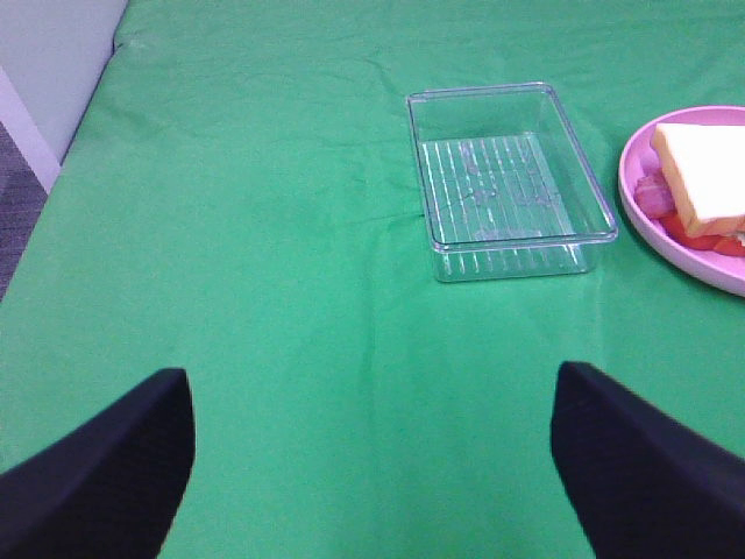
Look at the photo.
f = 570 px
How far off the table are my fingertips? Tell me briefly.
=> The tips are 24.2 cm up.
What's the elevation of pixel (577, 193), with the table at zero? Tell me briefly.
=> Its height is 2.6 cm.
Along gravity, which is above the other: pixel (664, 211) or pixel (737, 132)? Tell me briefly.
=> It's pixel (737, 132).
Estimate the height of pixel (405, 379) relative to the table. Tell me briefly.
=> It's 0.0 cm up.
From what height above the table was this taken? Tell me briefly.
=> It's 35.4 cm up.
